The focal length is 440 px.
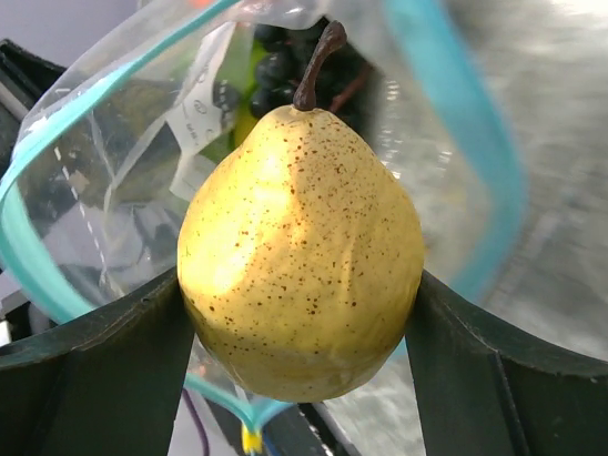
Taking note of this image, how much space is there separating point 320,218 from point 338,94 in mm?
144

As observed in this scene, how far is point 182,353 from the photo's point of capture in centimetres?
13.1

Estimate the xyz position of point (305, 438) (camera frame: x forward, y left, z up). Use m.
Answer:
(0.312, -0.001, -0.150)

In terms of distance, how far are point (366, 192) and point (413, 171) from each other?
0.374ft

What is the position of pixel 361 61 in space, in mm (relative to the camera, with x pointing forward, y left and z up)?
(224, -30, 87)

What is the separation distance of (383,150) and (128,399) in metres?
0.171

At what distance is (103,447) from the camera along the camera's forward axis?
8.5 centimetres

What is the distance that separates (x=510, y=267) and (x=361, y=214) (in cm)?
10.5

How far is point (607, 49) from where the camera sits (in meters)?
0.141

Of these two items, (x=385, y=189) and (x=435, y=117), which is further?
(x=435, y=117)

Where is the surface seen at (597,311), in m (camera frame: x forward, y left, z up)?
(0.153, -0.106, -0.030)

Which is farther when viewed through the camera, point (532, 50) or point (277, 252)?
point (532, 50)

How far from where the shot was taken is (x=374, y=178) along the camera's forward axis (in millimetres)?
109

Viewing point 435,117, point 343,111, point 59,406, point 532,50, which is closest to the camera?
point 59,406

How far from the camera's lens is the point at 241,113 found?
23.3 cm

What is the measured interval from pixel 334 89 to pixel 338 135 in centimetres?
13.1

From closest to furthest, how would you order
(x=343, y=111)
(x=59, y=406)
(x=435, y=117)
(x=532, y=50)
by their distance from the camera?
1. (x=59, y=406)
2. (x=532, y=50)
3. (x=435, y=117)
4. (x=343, y=111)

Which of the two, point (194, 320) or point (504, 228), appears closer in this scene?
point (194, 320)

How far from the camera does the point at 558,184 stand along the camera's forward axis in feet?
0.521

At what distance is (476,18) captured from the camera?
175 millimetres

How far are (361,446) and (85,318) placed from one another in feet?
0.729

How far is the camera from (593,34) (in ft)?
0.470

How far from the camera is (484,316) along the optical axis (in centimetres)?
9.7
